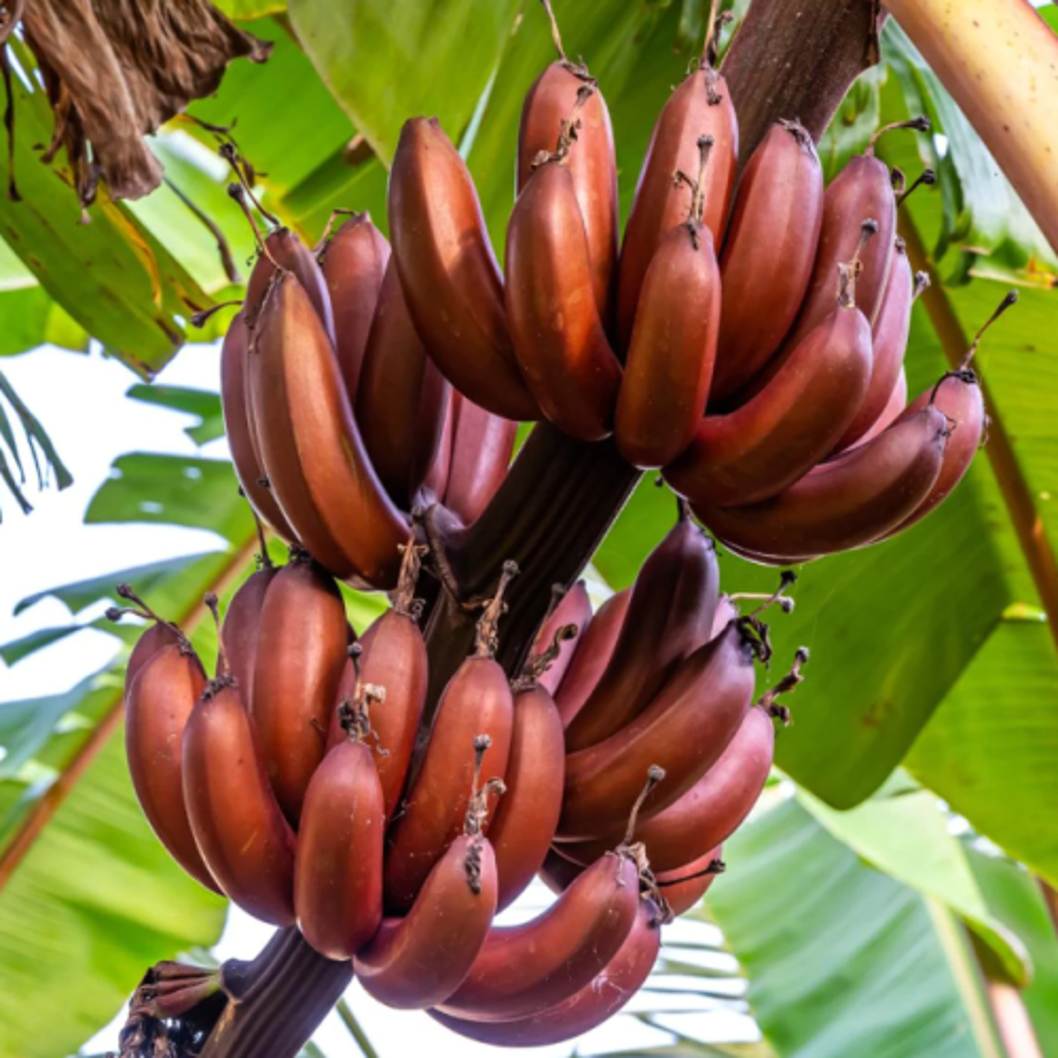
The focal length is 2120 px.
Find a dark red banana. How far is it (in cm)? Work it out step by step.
Position in the image: (453, 764)
Opposite edges: (394, 913), (513, 570)
Size in pixels = √((513 - 394)² + (913 - 570)²) = 363 px
Actual size ≈ 15.0 cm
Depth = focal length · actual size / size in pixels = 2120 · 15.0 / 363 = 87.6 cm
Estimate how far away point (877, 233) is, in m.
0.911
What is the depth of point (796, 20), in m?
0.928
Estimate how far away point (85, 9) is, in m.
1.067
